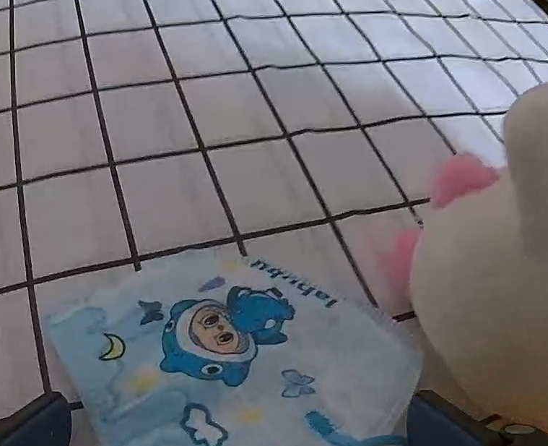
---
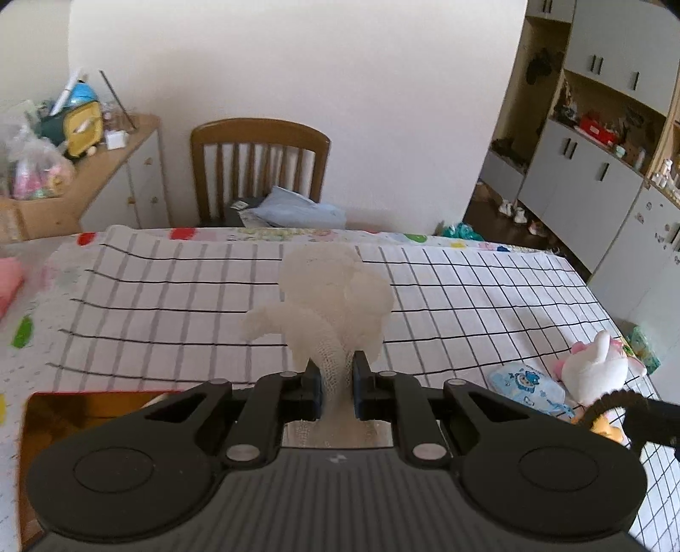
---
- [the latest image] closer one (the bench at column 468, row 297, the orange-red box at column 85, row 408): The orange-red box.
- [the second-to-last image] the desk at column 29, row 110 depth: 0.22m.
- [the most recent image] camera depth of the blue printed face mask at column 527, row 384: 0.33m.
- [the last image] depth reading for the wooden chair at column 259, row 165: 0.99m.
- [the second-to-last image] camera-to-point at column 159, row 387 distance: 0.15m.
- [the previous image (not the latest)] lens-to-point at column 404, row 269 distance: 0.20m.
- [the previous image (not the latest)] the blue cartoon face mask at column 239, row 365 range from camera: 0.16m.
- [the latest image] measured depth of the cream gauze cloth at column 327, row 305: 0.15m.
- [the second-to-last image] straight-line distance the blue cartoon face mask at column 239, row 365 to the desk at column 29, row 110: 0.15m.
